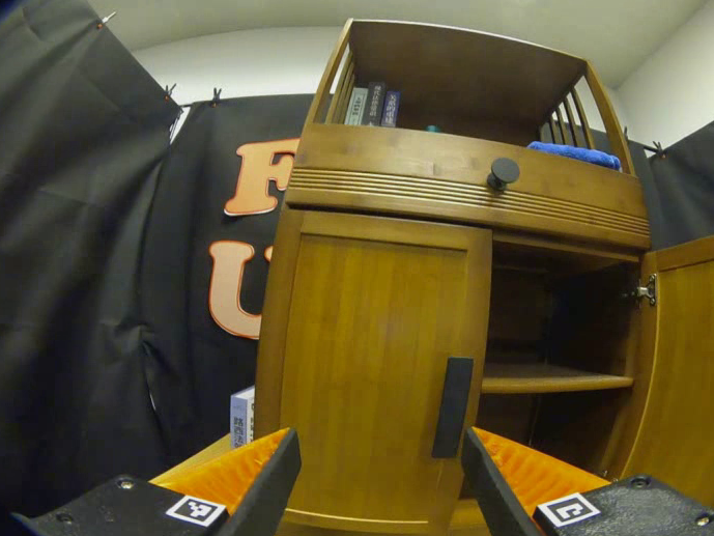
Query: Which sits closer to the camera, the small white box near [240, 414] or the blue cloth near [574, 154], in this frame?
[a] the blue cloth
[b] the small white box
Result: a
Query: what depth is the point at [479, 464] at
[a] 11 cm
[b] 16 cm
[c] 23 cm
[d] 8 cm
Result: a
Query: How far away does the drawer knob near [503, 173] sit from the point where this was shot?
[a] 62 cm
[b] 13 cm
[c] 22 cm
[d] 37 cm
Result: d
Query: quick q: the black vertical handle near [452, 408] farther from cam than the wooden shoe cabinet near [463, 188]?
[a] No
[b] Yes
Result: a
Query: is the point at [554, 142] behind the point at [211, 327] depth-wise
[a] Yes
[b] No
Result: b
